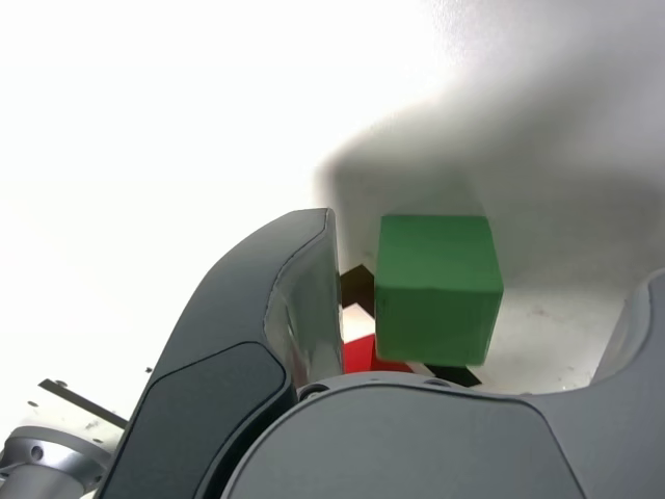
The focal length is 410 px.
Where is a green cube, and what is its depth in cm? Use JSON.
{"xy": [440, 286], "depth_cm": 12.7}
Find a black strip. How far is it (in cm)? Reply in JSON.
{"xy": [52, 387], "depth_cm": 31.0}
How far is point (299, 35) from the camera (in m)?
0.122
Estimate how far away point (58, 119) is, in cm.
15.4
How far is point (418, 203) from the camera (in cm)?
15.4
